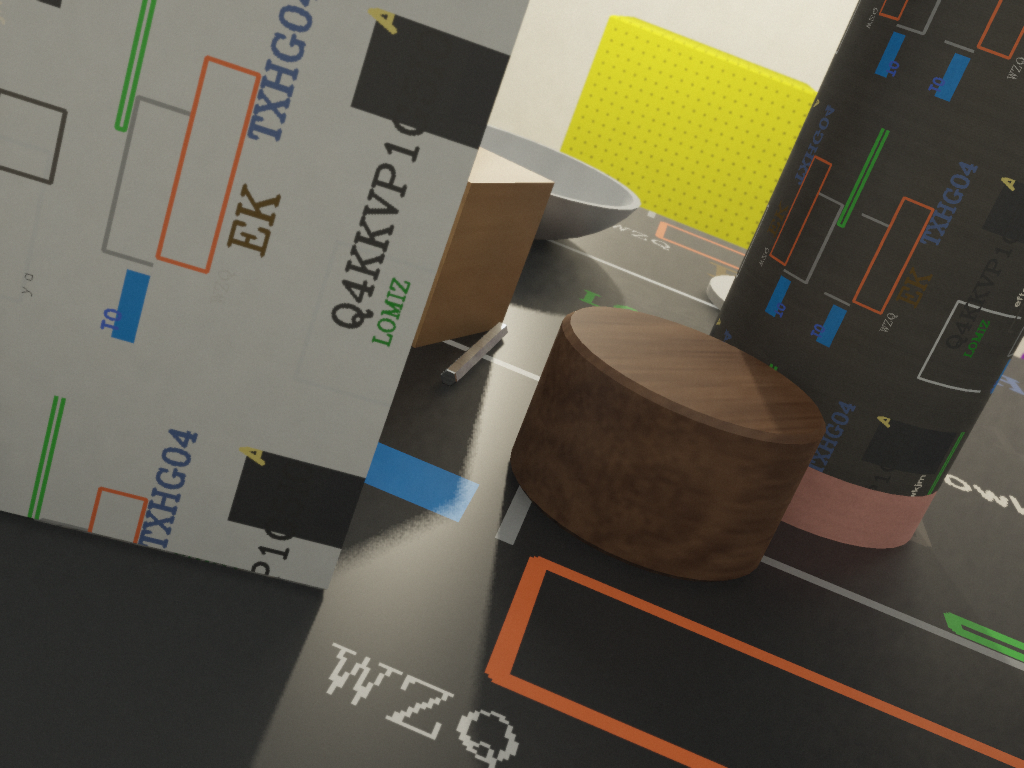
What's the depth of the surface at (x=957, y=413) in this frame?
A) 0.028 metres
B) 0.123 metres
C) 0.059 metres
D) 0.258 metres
D
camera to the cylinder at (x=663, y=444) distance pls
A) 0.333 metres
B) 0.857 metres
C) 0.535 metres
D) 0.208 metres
D
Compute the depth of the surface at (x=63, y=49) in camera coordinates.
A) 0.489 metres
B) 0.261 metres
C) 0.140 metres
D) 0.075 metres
C
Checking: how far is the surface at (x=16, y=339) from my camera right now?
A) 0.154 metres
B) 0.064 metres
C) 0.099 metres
A
